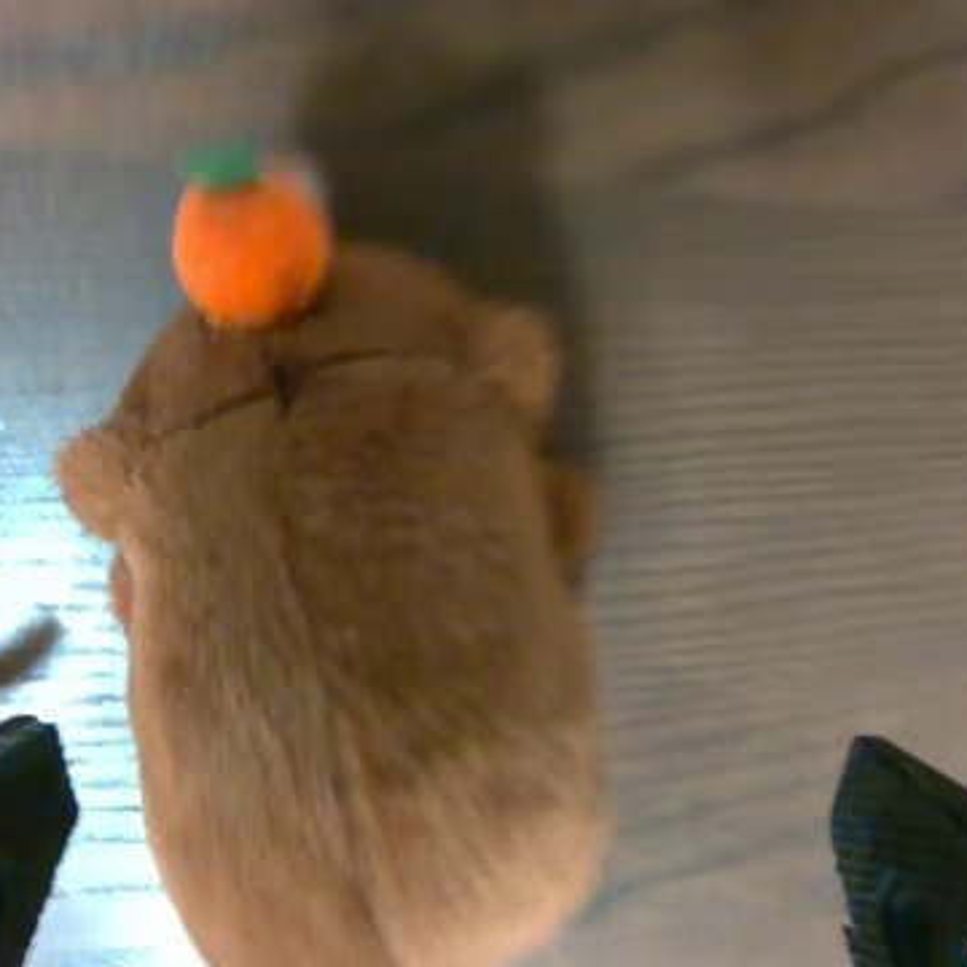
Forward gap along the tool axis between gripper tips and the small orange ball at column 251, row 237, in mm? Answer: 53 mm
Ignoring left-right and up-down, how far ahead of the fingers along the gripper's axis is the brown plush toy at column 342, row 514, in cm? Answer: 2.9 cm
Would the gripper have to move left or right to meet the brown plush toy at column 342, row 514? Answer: left
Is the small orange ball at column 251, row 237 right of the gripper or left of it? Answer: left
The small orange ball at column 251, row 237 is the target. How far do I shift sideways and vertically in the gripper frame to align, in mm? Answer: 26 mm to the left and 51 mm up
